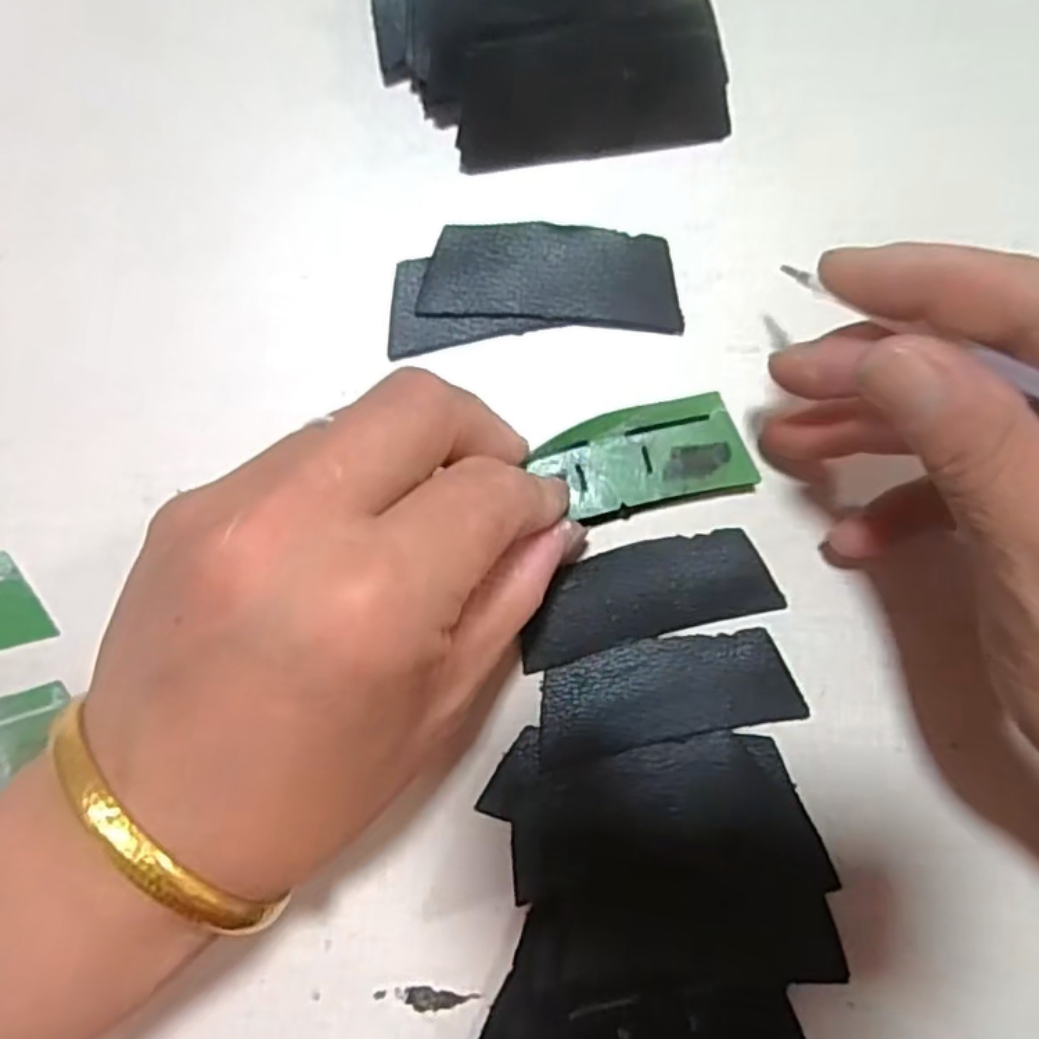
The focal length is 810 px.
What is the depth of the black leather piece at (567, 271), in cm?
22.3
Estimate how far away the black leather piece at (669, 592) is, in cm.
22.1
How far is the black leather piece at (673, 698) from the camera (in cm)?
21.9
